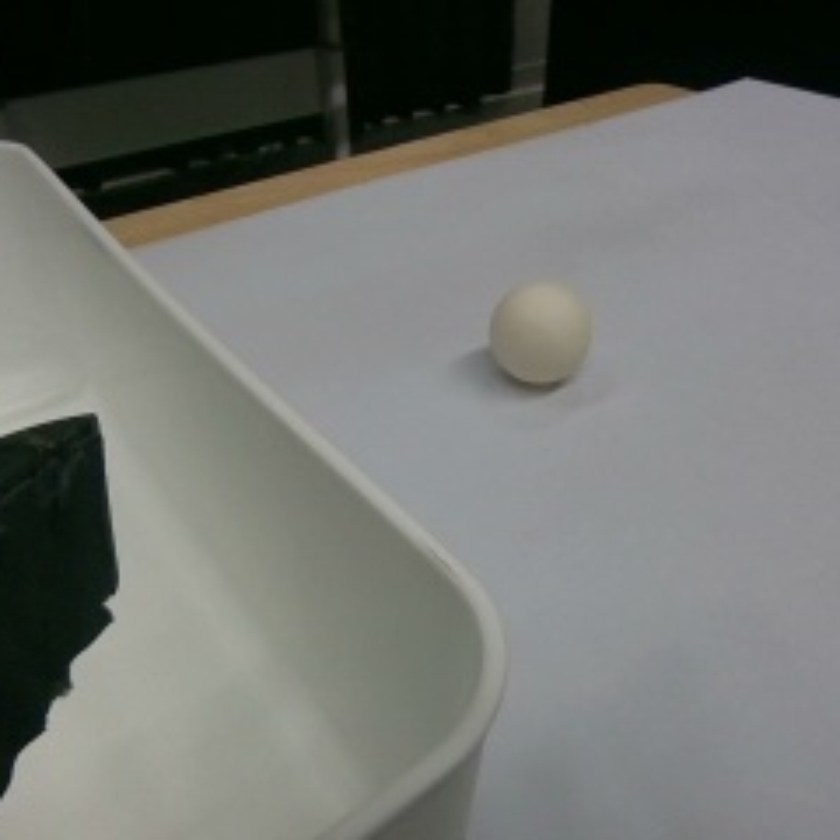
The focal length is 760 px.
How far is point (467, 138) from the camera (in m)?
0.617
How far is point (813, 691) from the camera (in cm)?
19.7
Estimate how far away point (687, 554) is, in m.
0.236
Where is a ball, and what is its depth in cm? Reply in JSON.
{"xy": [537, 330], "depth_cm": 28.7}
